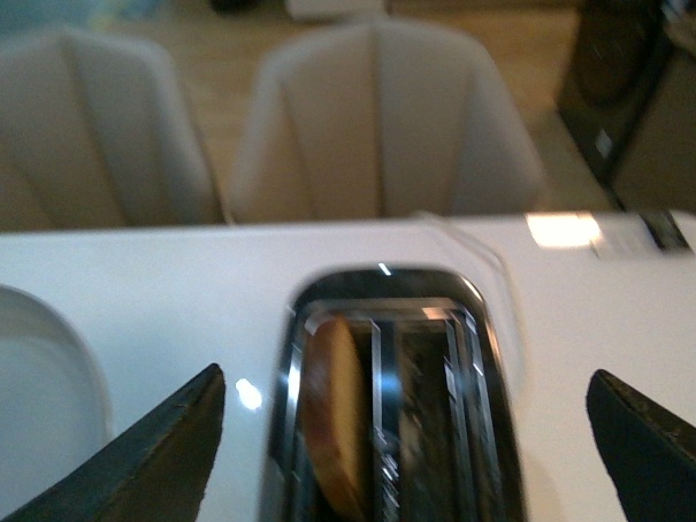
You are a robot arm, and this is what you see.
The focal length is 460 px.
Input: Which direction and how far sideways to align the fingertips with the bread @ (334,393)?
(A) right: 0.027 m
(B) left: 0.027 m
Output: B
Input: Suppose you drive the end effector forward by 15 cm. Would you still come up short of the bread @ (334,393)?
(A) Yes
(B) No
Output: B
